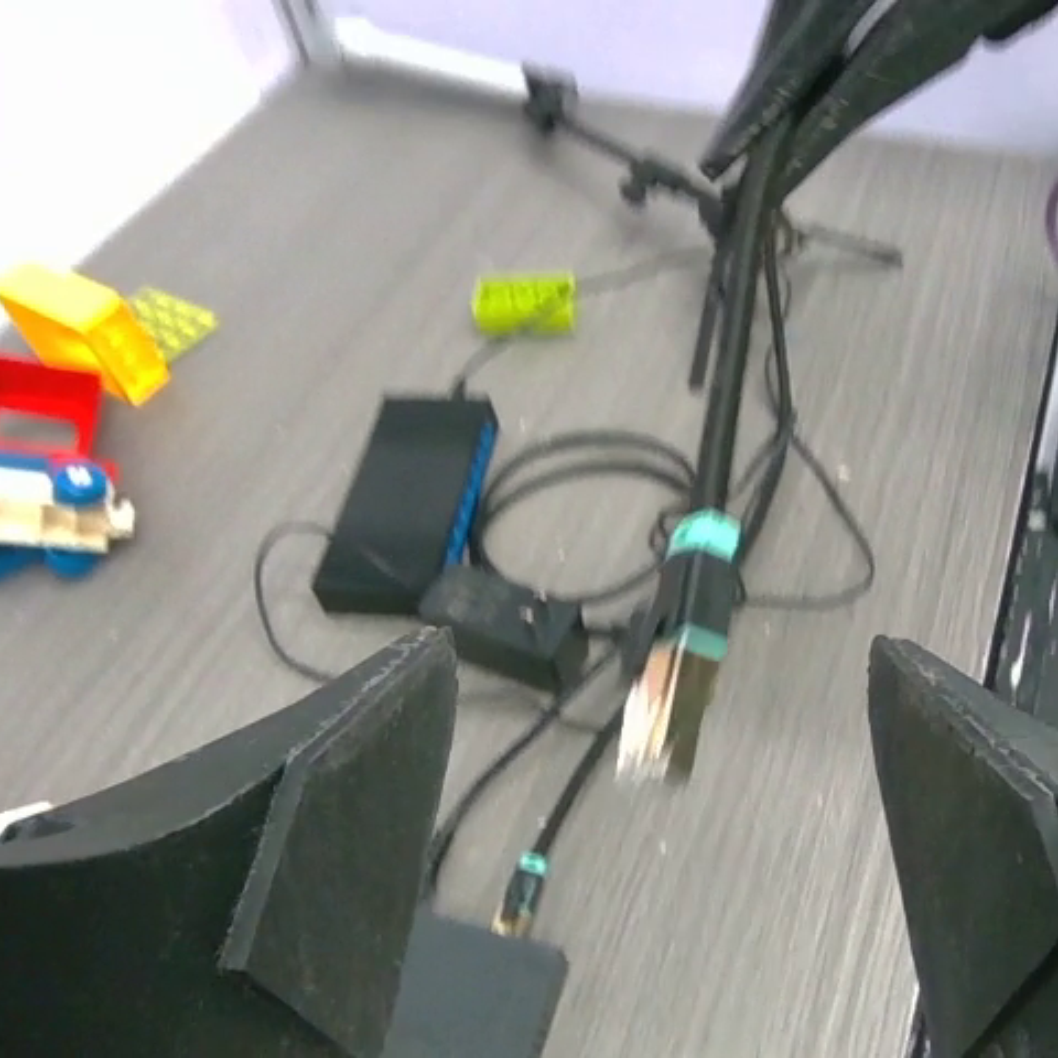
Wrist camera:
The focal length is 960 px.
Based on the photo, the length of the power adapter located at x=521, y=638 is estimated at 8 cm.
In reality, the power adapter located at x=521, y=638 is 4 cm wide.
